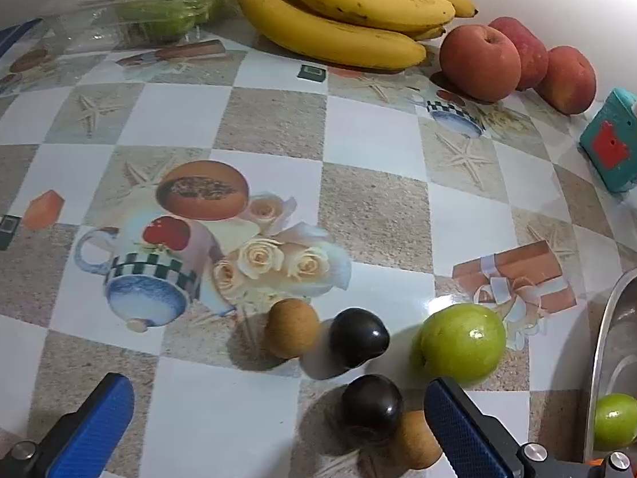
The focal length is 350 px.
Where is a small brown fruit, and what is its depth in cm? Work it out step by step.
Location: (293, 325)
Opposite edges: (285, 359), (298, 299)
Apparent span = √((298 - 285)² + (359 - 299)²) = 61 px
Actual span ≈ 2.6 cm
Depth = focal length × actual span / apparent span = 350 × 2.6 / 61 = 14.9 cm
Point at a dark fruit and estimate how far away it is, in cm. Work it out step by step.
Location: (360, 336)
Opposite edges: (330, 348), (382, 322)
Apparent span = √((382 - 330)² + (348 - 322)²) = 58 px
Actual span ≈ 2.5 cm
Depth = focal length × actual span / apparent span = 350 × 2.5 / 58 = 15.1 cm
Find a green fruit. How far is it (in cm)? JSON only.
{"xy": [462, 341], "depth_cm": 12.9}
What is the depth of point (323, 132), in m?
0.209
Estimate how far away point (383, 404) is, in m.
0.129
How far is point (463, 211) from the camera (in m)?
0.193
